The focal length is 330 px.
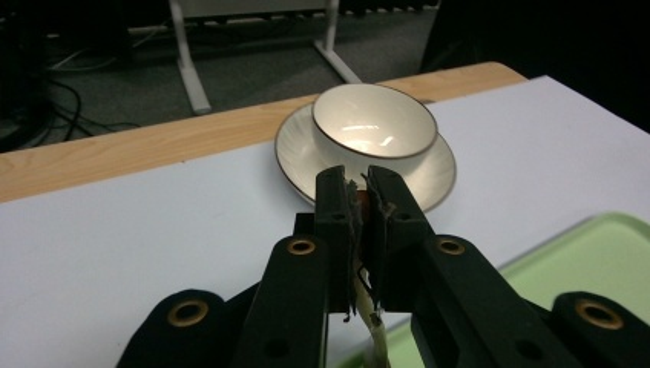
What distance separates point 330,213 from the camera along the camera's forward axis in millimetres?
82

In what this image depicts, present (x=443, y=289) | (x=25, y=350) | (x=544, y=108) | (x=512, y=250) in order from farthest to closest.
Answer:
(x=544, y=108) > (x=512, y=250) > (x=25, y=350) > (x=443, y=289)

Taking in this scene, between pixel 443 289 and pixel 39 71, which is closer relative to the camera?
pixel 443 289

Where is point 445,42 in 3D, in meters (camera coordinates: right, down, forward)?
(0.536, -0.635, 1.478)

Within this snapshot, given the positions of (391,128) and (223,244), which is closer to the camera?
(223,244)

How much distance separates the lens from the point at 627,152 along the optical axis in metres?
0.442

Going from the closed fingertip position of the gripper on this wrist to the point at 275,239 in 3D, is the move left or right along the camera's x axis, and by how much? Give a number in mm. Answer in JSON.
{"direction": "left", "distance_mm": 53}

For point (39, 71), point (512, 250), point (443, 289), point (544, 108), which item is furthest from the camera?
point (39, 71)

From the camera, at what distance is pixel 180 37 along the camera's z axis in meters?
1.470

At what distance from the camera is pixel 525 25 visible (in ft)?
3.847

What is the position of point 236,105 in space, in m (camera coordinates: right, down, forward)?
(-0.395, -0.354, 1.486)

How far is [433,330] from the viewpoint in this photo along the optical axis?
0.072m

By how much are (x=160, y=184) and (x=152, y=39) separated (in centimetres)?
186.9

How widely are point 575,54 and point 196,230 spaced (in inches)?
48.02

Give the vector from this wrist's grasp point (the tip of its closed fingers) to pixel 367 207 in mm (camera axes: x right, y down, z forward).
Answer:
(3, -1, -17)

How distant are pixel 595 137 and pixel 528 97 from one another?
10.8cm

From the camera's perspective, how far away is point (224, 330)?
5.8 centimetres

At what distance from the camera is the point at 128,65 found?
63.49 inches

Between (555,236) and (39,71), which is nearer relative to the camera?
(555,236)

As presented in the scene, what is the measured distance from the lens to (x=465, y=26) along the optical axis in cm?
140.3

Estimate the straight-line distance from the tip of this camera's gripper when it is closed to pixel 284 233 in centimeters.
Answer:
18.8

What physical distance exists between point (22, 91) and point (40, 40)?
559 mm

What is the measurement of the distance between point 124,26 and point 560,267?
1.624 meters

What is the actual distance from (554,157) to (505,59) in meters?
1.060

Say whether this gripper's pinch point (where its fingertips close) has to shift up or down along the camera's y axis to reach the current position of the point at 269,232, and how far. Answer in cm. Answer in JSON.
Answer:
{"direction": "down", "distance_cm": 3.4}

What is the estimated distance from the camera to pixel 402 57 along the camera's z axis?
1993 millimetres

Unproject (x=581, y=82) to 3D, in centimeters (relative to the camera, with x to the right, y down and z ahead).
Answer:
(78.1, -31.2, 100.4)
